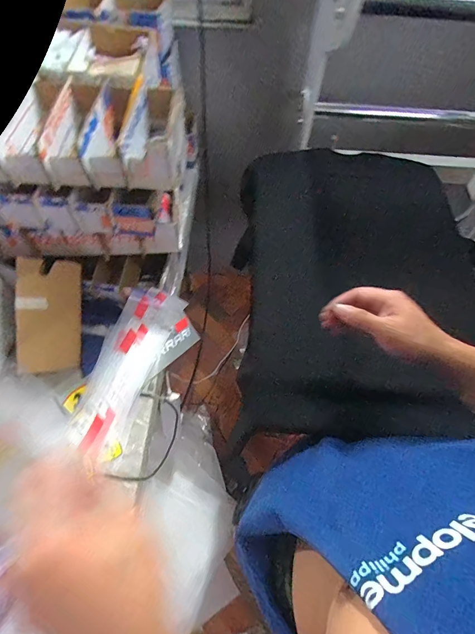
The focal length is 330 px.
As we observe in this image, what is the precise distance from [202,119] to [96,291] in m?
0.590

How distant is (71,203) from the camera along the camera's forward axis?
1.669ft

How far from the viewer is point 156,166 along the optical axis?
0.480m

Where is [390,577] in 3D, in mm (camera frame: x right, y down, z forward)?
(86, 146, 183)

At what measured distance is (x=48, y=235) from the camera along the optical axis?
1.978ft

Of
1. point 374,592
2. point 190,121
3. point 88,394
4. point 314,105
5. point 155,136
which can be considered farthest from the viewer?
point 190,121

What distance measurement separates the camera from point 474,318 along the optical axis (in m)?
0.671

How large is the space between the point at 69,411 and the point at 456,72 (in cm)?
100.4

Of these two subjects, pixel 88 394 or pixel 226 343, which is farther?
pixel 226 343

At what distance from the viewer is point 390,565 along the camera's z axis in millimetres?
191

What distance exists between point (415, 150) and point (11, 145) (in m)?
0.958

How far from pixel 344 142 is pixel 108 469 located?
0.954 meters

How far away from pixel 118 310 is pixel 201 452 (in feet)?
1.483

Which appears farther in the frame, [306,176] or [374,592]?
[306,176]

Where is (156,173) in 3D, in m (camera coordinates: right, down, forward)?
(-0.121, -0.215, 0.490)

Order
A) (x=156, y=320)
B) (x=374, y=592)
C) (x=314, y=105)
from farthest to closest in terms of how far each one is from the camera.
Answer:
(x=314, y=105)
(x=156, y=320)
(x=374, y=592)

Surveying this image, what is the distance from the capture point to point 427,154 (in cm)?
94.6

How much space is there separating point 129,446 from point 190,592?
0.340 meters

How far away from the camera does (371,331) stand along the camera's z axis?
36.5 cm

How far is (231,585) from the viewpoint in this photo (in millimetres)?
661

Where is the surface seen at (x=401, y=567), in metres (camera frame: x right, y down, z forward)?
(0.093, 0.142, 0.185)

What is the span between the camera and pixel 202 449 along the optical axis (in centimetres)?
88.0

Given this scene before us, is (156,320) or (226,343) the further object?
(226,343)
